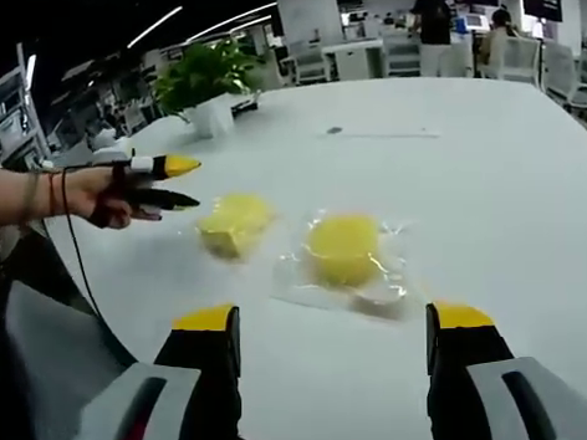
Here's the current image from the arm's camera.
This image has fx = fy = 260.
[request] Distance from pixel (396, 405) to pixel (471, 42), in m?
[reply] 3.801
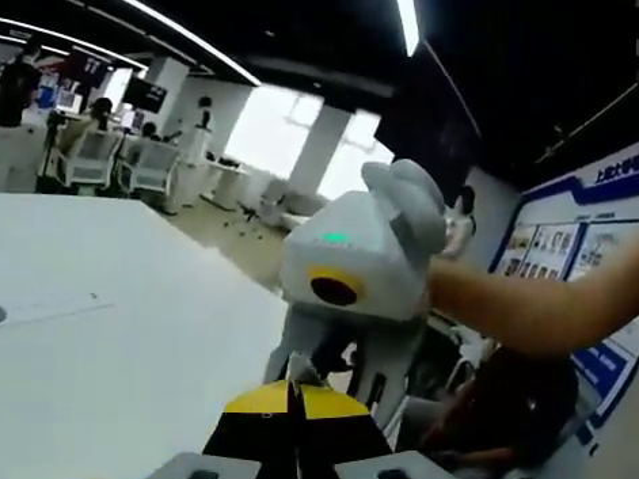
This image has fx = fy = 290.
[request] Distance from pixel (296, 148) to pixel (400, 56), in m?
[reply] 2.653
